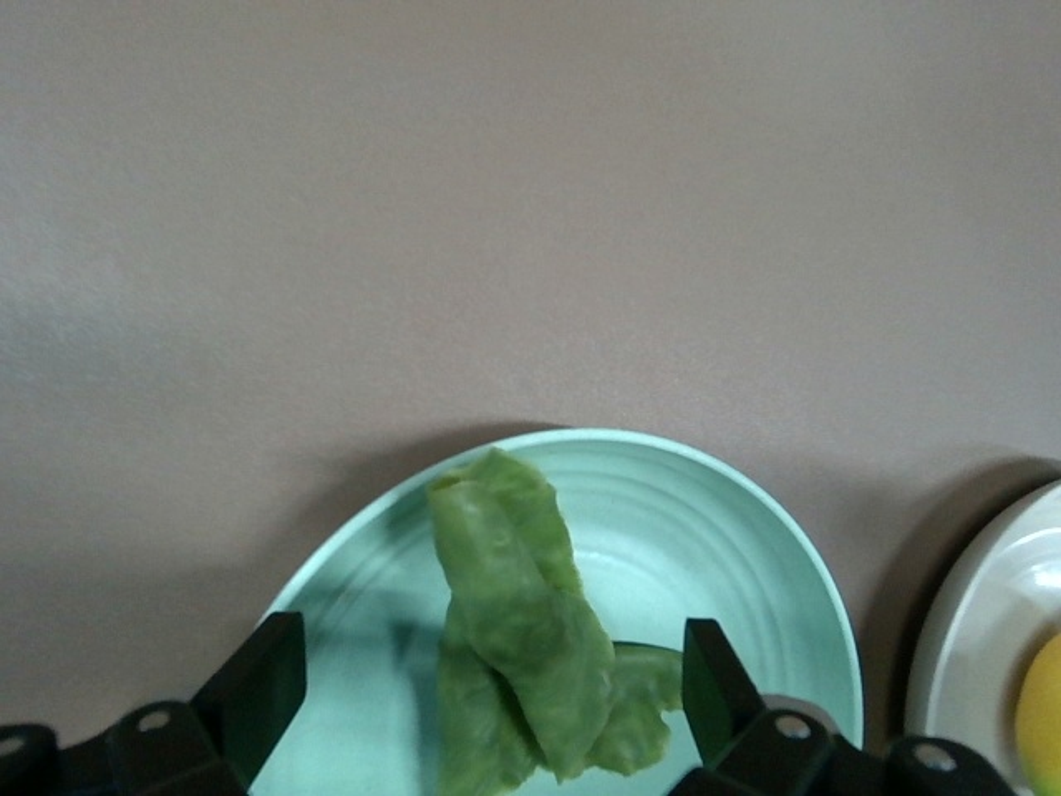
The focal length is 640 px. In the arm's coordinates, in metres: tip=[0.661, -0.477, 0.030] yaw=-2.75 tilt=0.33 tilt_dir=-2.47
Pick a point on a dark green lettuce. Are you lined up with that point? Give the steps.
Dark green lettuce: pixel (516, 630)
Going straight down, the gripper lands at: (495, 648)
Gap right in the picture ≈ 0.005 m
Gap up in the picture ≈ 0.004 m
Picture right, in the arm's axes = (cos(yaw), sin(yaw)) = (cos(-2.75), sin(-2.75)) = (-0.924, -0.382)
Picture up, in the arm's axes = (-sin(yaw), cos(yaw)) = (0.382, -0.924)
Move = gap right × picture right + gap up × picture up = 0.005 × (-0.924, -0.382) + 0.004 × (0.382, -0.924) = (-0.003, -0.006) m
New position = tip + move = (0.661, -0.477) + (-0.003, -0.006) = (0.658, -0.483) m
Length of the move = √((-0.003)² + (-0.006)²) = 0.007 m
Lined up (within 0.02 m)? 0.007 < 0.02, so yes
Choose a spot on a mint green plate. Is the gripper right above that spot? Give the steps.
Mint green plate: pixel (715, 531)
Going straight down, the gripper lands at: (495, 648)
Gap right in the picture ≈ 0.078 m
Gap up in the picture ≈ 0.021 m
Picture right, in the arm's axes = (cos(yaw), sin(yaw)) = (cos(-2.75), sin(-2.75)) = (-0.924, -0.382)
Picture up, in the arm's axes = (-sin(yaw), cos(yaw)) = (0.382, -0.924)
Move = gap right × picture right + gap up × picture up = 0.078 × (-0.924, -0.382) + 0.021 × (0.382, -0.924) = (-0.064, -0.049) m
New position = tip + move = (0.661, -0.477) + (-0.064, -0.049) = (0.597, -0.526) m
Length of the move = √((-0.064)² + (-0.049)²) = 0.081 m
Lined up (within 0.02 m)? 0.081 ≥ 0.02, so no
